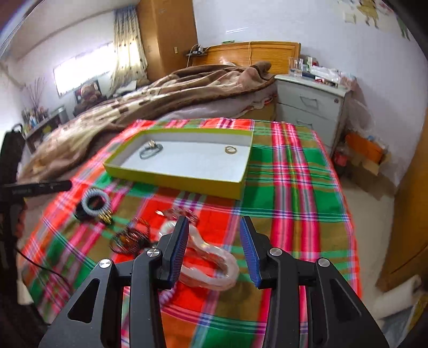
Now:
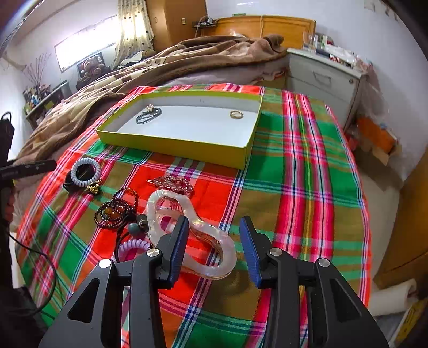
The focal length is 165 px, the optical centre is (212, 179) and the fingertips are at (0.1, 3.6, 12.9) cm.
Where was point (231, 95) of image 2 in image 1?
[225, 131]
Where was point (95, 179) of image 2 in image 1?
[106, 209]
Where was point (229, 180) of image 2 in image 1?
[228, 209]
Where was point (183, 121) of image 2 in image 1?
[183, 157]
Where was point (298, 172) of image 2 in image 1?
[286, 198]
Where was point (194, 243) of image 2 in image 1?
[201, 262]
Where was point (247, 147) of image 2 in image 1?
[242, 181]
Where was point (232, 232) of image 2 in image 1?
[234, 251]
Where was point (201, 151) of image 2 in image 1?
[202, 186]
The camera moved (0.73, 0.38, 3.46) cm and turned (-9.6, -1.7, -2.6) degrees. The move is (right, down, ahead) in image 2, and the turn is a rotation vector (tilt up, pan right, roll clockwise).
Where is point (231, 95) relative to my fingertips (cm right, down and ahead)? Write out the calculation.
In image 1: (225, 131)
Lens distortion: too large to triangulate
Depth ≈ 26.7 cm
Right of the camera ≈ 3.4 cm
Down from the camera ≈ -15.0 cm
From the fingertips = (right, down, depth) - fingertips = (3.4, -15.0, 26.7) - (0.1, 3.6, 12.9) = (3.3, -18.6, 13.8) cm
Would the fingertips close on that exact spot? no
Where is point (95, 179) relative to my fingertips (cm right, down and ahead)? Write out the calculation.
In image 1: (106, 209)
Lens distortion: too large to triangulate
Depth ≈ 20.3 cm
Right of the camera ≈ -17.6 cm
Down from the camera ≈ -0.1 cm
From the fingertips = (right, down, depth) - fingertips = (-17.6, -0.1, 20.3) - (0.1, 3.6, 12.9) = (-17.7, -3.7, 7.4) cm
Would the fingertips close on that exact spot? no
